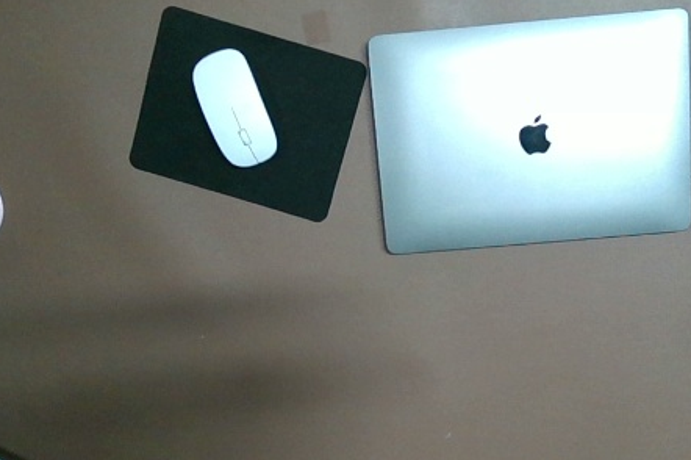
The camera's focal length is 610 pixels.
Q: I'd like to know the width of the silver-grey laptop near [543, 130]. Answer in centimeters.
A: 21.0 centimeters.
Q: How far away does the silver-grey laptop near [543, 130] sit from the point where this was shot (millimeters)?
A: 586 millimeters.
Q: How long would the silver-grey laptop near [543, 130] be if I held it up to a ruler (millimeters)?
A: 302 millimeters.
